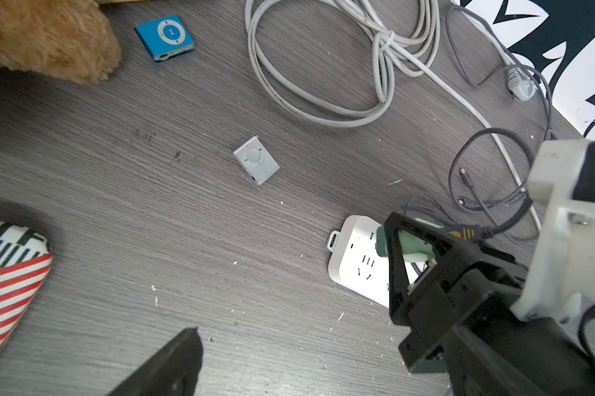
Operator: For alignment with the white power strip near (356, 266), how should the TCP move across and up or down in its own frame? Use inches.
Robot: Right 1.6 in, down 3.6 in.
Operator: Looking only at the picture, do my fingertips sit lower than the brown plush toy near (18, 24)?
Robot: Yes.
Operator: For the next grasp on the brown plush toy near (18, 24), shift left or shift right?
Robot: Left.
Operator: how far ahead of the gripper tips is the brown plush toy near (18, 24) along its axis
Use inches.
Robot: Approx. 5.0 in.
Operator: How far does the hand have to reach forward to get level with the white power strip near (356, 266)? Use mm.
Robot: Approx. 147 mm.
